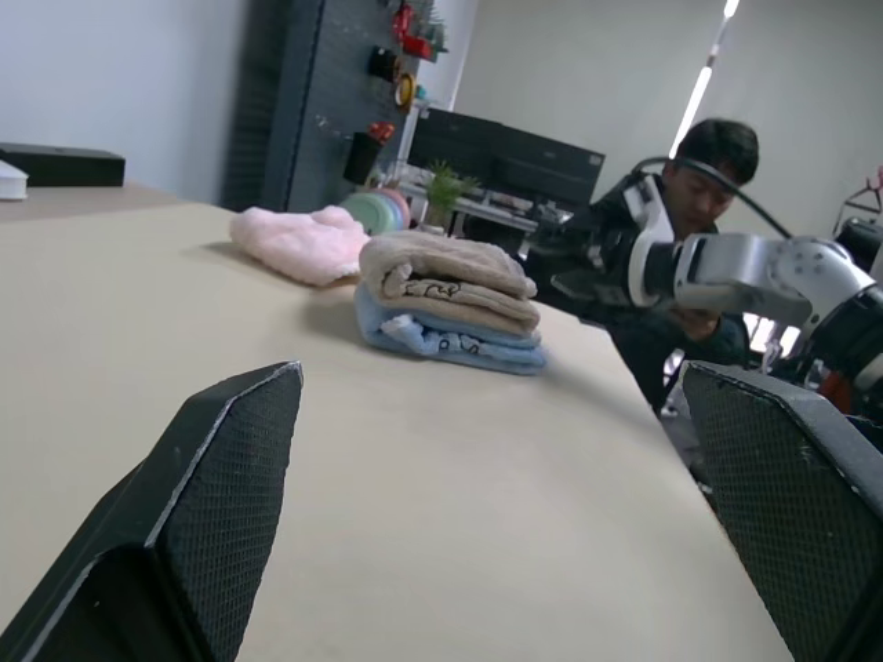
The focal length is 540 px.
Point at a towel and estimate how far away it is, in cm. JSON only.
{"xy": [464, 282], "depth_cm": 44.5}
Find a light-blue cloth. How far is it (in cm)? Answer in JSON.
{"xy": [406, 331], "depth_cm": 41.7}
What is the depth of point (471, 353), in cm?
44.4
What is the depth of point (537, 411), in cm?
39.5
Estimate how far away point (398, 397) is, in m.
0.352
